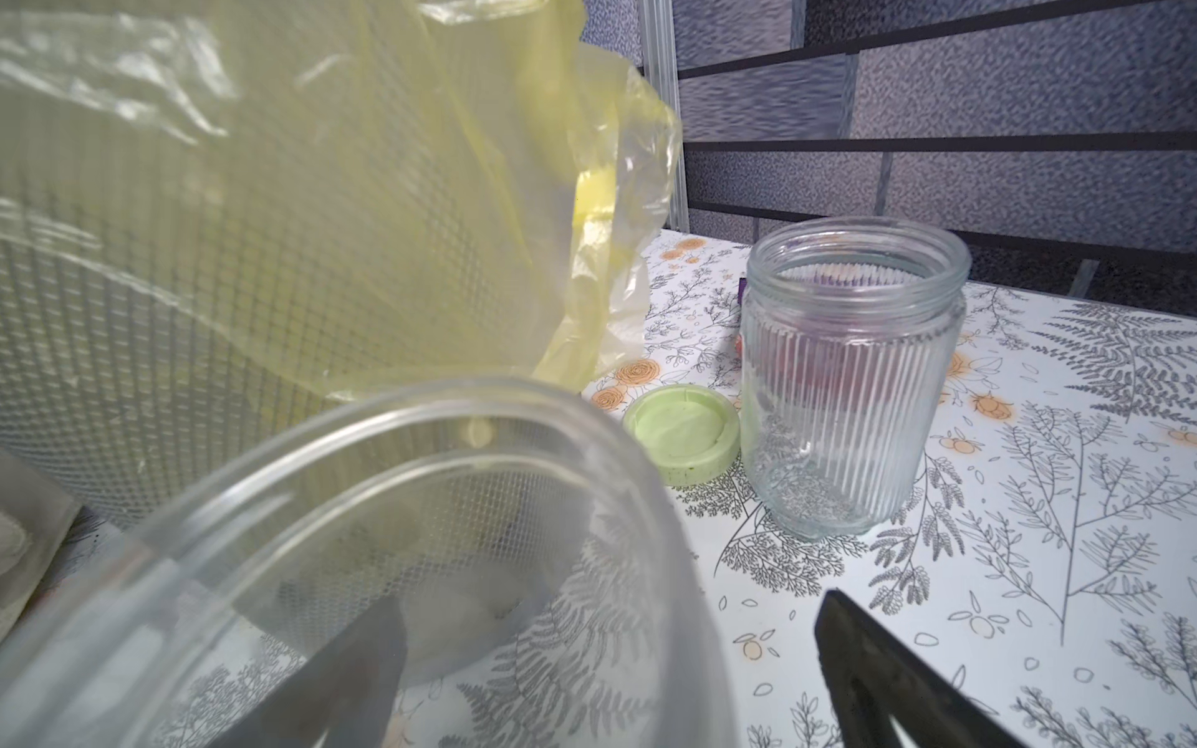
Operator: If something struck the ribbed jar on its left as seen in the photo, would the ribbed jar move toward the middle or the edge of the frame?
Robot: the edge
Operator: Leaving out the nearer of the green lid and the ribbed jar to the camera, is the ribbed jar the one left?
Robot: no
